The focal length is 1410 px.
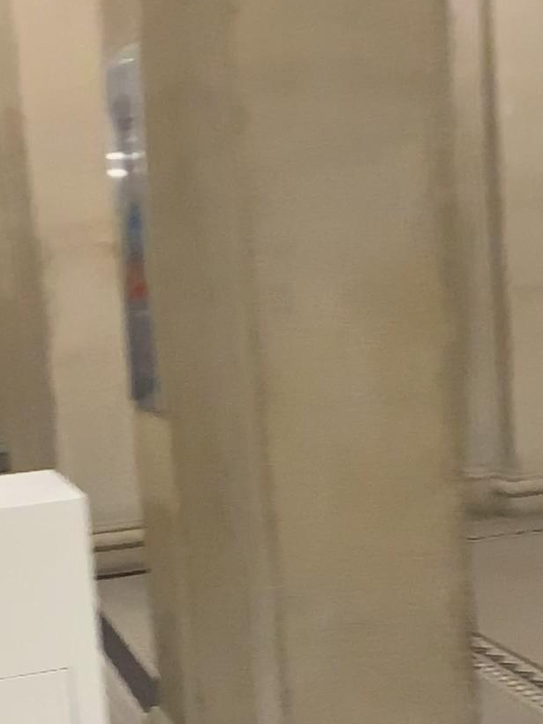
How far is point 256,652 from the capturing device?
3539mm

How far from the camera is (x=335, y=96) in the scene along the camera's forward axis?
343cm

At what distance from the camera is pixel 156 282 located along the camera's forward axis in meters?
3.57

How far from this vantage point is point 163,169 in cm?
349

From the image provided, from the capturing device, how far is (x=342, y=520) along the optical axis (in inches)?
138

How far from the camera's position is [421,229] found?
3.50m

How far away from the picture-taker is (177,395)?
11.9 feet

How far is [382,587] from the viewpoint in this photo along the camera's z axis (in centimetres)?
353
